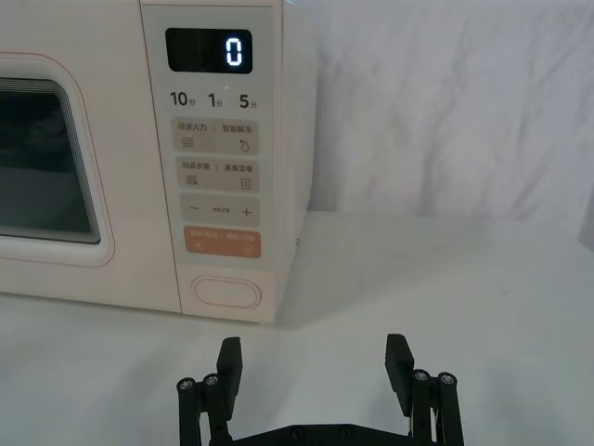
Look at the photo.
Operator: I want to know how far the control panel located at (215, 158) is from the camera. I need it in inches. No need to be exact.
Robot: 10 inches.
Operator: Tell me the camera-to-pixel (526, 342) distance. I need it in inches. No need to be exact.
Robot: 12 inches.
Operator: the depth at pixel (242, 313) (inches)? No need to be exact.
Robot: 12 inches.
